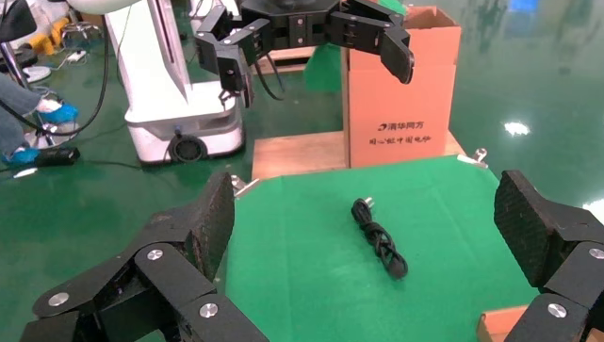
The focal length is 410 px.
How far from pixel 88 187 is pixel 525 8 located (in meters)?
3.420

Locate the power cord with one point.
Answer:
(379, 237)

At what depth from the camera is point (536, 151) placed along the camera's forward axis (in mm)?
1746

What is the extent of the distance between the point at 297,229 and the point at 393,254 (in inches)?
8.15

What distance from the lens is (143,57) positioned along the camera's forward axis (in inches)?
66.27

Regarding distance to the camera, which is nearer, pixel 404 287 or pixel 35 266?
pixel 404 287

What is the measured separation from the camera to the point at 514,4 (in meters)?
3.343

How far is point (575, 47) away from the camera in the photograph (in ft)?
8.385

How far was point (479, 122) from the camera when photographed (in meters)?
1.958

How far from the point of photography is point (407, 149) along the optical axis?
4.461 feet

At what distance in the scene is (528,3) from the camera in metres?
3.346

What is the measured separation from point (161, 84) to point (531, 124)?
171.7cm

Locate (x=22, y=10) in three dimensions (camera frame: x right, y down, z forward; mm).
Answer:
(-1273, -734, 1981)

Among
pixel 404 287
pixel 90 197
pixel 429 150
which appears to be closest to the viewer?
pixel 404 287

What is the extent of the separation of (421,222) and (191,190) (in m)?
1.214

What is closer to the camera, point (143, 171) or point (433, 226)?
point (433, 226)

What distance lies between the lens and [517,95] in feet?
7.015

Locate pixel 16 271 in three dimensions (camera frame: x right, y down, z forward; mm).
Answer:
(-990, 351, 1528)

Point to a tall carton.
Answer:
[401,89]
